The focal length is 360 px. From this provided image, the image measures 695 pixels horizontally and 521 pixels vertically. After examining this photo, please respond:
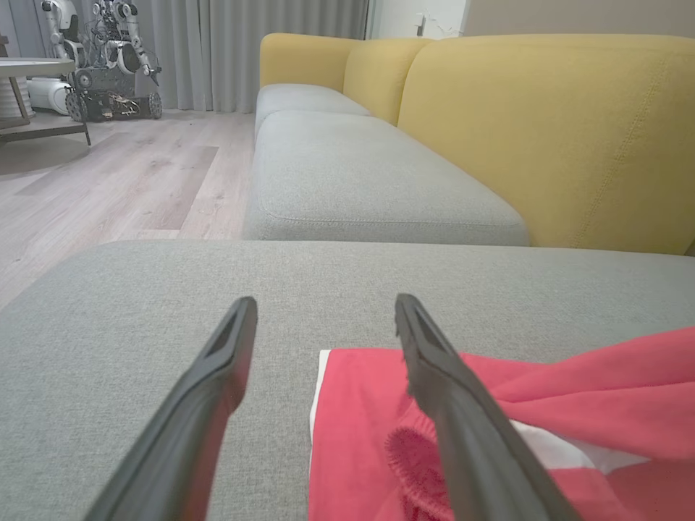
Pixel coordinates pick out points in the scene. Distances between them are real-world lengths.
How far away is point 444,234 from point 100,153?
2134 millimetres

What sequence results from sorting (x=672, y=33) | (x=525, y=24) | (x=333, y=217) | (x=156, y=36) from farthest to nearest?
(x=156, y=36)
(x=525, y=24)
(x=672, y=33)
(x=333, y=217)

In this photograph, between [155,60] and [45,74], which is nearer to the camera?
[45,74]

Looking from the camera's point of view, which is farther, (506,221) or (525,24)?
(525,24)

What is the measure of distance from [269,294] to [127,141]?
2439 millimetres

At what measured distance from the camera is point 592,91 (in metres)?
0.67

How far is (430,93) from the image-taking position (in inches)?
51.52

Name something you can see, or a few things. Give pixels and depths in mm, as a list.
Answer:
- garment (620, 405): 194 mm

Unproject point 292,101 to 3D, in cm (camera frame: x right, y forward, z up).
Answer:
(-27.7, 180.6, 80.7)

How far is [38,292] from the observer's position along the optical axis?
33.2cm

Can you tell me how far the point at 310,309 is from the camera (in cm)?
32.8

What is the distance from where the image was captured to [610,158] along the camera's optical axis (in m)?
0.64

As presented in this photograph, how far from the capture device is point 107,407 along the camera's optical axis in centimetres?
22.1

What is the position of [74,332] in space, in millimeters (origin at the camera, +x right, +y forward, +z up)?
(-233, 280, -61)

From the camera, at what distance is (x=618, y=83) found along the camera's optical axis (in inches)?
24.73

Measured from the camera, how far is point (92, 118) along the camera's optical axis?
2630 millimetres

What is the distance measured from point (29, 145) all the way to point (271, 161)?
6.910 feet

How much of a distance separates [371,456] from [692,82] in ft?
2.53
